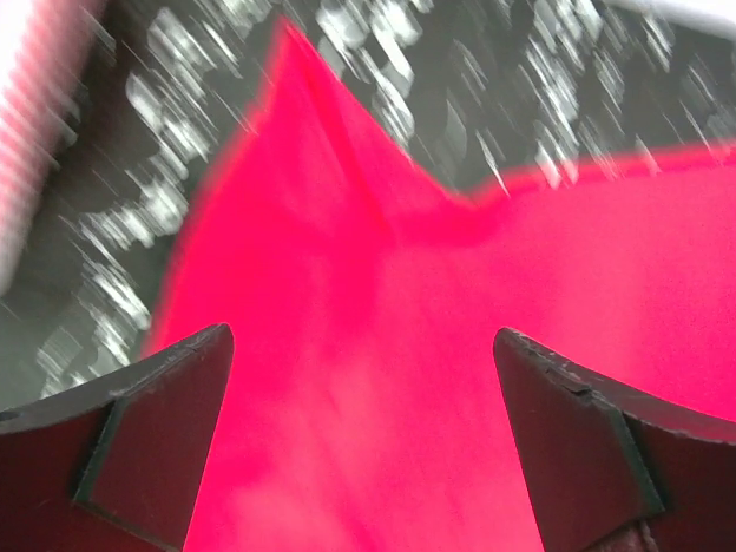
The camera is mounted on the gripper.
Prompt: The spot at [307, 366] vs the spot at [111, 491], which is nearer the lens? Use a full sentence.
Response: Checking the spot at [307, 366] against the spot at [111, 491], the one with less depth is the spot at [111, 491].

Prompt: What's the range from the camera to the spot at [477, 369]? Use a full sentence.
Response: From the viewpoint of this photo, the spot at [477, 369] is 328 millimeters away.

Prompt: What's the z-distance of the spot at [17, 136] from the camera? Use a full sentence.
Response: The spot at [17, 136] sits 277 millimeters from the camera.

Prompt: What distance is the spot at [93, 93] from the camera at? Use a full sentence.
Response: The distance between the lens and the spot at [93, 93] is 325 millimeters.

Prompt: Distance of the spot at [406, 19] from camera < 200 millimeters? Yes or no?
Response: No

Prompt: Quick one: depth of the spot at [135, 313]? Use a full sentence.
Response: In this image, the depth of the spot at [135, 313] is roughly 310 millimeters.

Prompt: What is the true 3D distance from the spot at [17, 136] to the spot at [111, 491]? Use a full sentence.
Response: The distance of the spot at [17, 136] from the spot at [111, 491] is about 286 millimeters.

